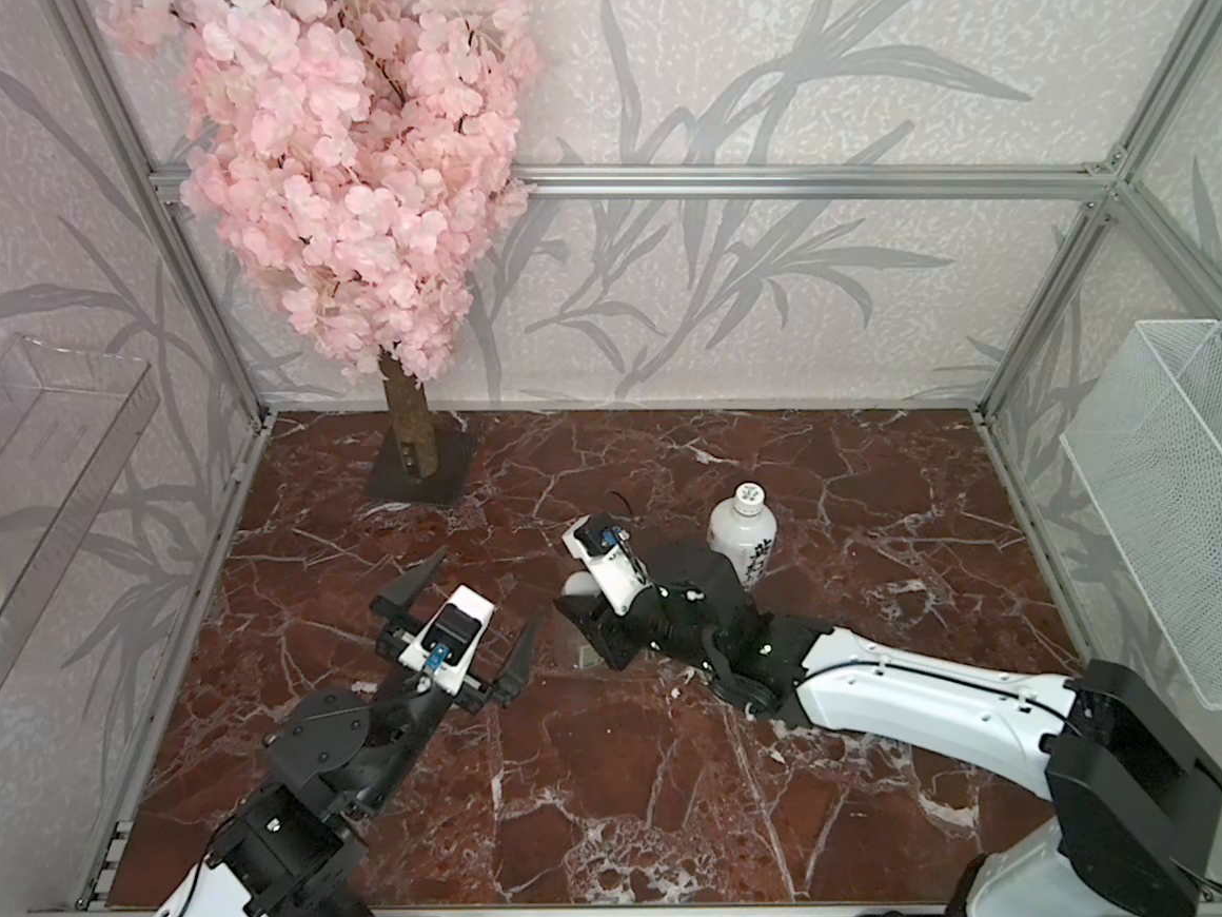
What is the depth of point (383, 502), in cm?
111.3
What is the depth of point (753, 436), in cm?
120.1
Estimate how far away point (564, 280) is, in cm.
109.9
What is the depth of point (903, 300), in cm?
113.3
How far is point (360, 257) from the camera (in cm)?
67.9
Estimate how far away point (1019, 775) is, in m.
0.479
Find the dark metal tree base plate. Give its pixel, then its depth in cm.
(390, 480), 113.6 cm
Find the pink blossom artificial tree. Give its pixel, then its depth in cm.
(380, 207), 65.0 cm
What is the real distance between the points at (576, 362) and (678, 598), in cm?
65.5
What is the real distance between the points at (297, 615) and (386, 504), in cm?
19.7
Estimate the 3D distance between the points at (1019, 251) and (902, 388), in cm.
27.2
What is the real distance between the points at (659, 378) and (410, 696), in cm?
75.4
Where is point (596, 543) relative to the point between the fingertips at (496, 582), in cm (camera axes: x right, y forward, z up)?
8.8, 0.9, 3.3
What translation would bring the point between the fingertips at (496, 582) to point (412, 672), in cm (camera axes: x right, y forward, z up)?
-5.7, -7.4, -6.1
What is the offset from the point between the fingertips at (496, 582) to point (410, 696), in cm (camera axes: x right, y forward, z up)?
-5.6, -8.4, -7.6
